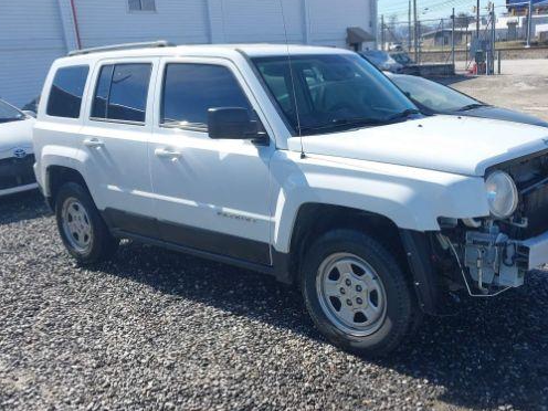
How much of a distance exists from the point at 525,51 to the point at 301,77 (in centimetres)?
4474

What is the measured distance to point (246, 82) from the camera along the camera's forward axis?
14.2ft

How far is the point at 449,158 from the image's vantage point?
340 cm

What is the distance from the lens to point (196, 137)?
461cm

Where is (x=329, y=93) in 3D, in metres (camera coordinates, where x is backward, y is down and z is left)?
(-4.61, -0.87, -0.43)

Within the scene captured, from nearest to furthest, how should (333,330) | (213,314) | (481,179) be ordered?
1. (481,179)
2. (333,330)
3. (213,314)

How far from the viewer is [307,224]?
4019 mm

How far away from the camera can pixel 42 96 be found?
6.16 metres

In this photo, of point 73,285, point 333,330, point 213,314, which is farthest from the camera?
point 73,285

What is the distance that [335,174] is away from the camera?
3.74m

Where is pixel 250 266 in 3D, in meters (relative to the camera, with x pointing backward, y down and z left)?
(-4.45, 0.46, 0.18)

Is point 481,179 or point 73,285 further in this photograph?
point 73,285

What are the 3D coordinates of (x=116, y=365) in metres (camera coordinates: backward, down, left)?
(-4.10, 1.09, 1.07)

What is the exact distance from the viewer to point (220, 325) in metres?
4.53

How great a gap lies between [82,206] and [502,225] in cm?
395

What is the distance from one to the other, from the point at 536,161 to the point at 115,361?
3211 millimetres

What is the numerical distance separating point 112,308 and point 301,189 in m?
2.13

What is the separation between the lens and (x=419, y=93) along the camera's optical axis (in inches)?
307

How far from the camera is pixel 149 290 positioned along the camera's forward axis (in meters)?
5.36

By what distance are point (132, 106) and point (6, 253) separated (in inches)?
108

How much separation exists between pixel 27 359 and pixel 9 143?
5.28m

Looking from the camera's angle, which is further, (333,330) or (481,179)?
(333,330)
